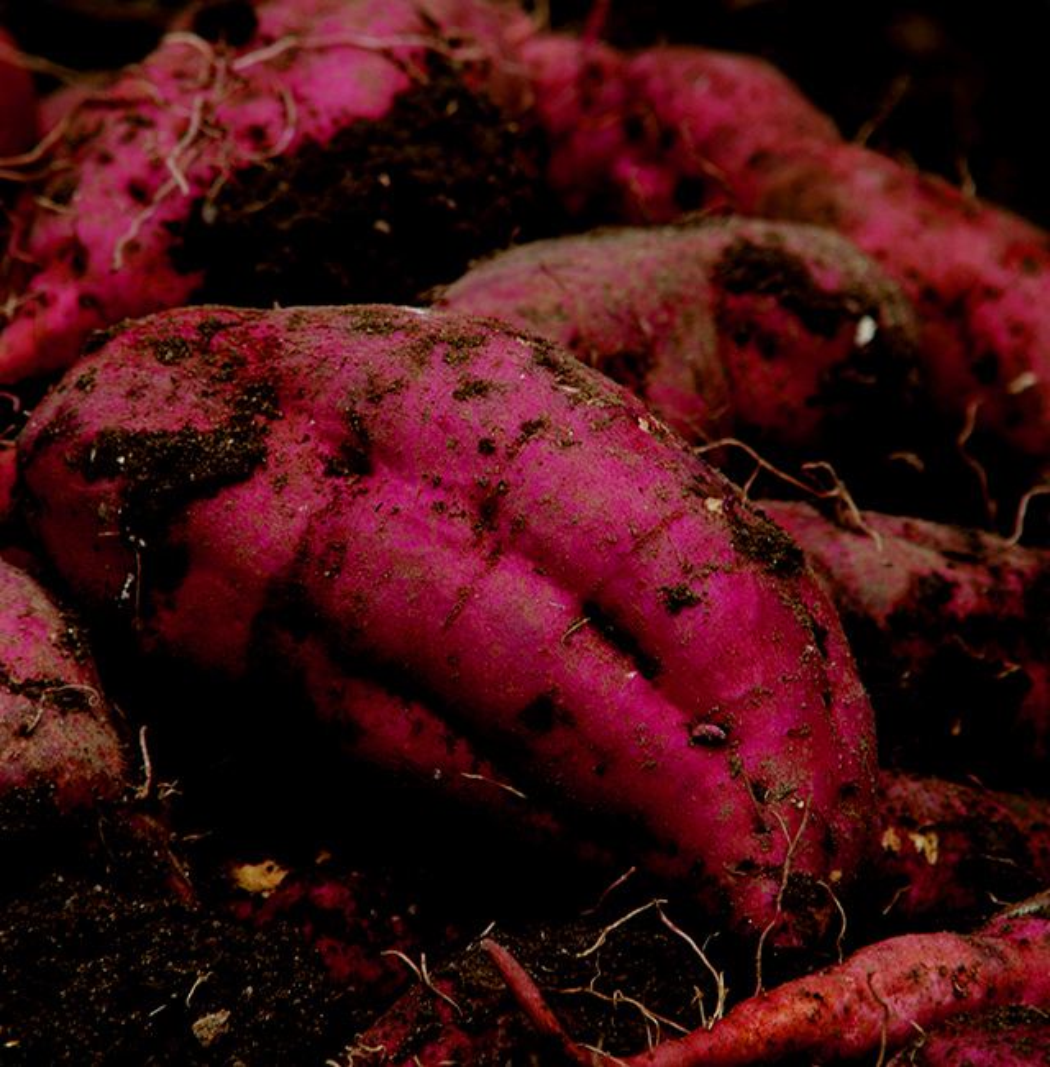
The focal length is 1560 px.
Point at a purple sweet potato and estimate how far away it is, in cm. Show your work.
Pixel: (473, 581)
Edge pixels: (73, 371), (873, 792)
Size in the image = √((873 - 73)² + (792 - 371)²) = 904 px
True size ≈ 14.5 cm
Depth = focal length · true size / size in the image = 1560 · 14.5 / 904 = 25.0 cm
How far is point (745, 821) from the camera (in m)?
0.241
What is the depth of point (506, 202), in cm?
34.2
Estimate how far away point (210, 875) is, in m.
0.264
